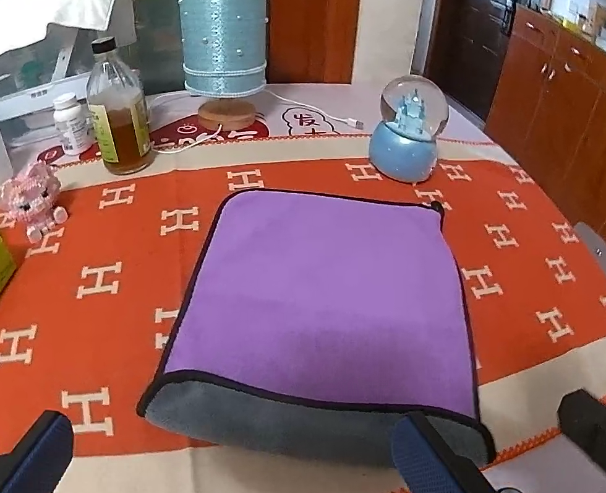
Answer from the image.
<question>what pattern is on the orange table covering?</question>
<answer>it has cream-coloured letter h shapes repeated all over it.</answer>
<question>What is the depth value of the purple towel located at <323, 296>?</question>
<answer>37.3 centimeters</answer>
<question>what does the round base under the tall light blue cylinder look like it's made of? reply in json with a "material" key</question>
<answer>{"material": "wood"}</answer>
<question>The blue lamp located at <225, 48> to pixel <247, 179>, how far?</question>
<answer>20.9 centimeters</answer>
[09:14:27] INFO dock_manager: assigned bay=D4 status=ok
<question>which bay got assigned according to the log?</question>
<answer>the assigned bay is D4.</answer>
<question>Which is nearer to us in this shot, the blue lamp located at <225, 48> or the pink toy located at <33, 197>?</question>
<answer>the pink toy</answer>
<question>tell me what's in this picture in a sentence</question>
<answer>a purple cloth with a grey underside lies on a patterned orange table covering, with a bottle of amber liquid, a snow globe, a blue cylinder on a wooden base and a small pink figure around it.</answer>
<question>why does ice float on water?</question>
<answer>ice floats because water expands as it freezes, making ice less dense than liquid water.</answer>
